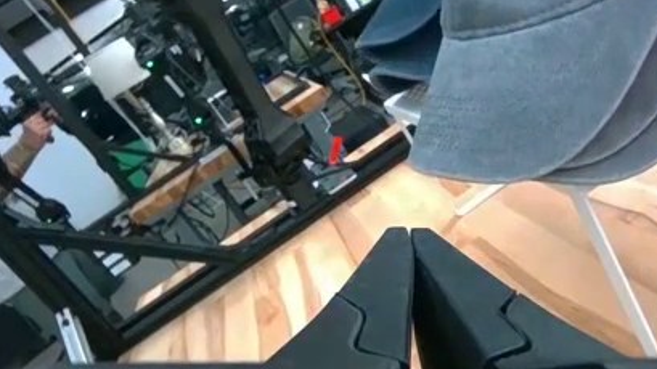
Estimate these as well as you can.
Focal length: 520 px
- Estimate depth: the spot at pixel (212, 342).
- 68.5 centimetres
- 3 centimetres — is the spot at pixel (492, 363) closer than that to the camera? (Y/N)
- N
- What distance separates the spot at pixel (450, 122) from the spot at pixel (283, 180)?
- 54.5 centimetres
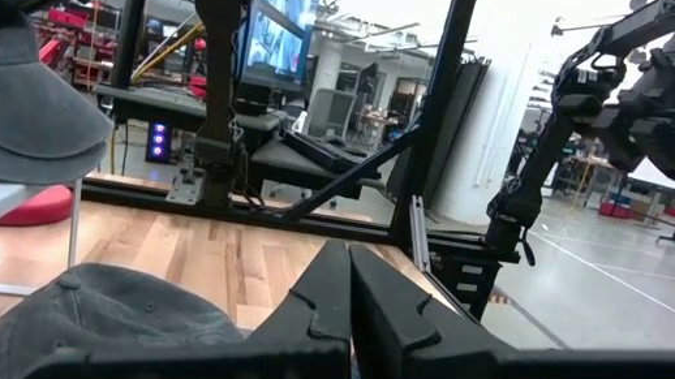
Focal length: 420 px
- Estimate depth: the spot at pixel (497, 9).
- 426.8 centimetres
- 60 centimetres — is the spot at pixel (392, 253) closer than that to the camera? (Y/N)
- N
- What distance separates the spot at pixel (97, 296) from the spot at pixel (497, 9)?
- 471.7 centimetres
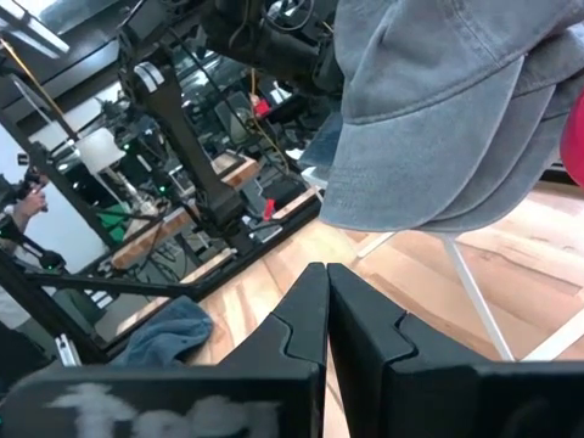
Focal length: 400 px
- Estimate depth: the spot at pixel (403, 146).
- 25.6 centimetres
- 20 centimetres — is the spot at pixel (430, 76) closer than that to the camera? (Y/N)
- N
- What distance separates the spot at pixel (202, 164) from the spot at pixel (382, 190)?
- 51.9 centimetres
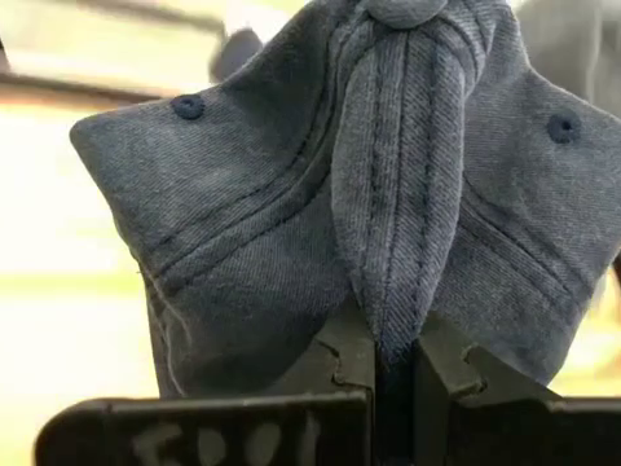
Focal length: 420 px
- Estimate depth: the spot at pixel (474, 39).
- 9.5 centimetres
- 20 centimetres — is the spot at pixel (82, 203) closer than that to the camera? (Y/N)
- N
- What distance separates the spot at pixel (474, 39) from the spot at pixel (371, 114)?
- 3.1 centimetres
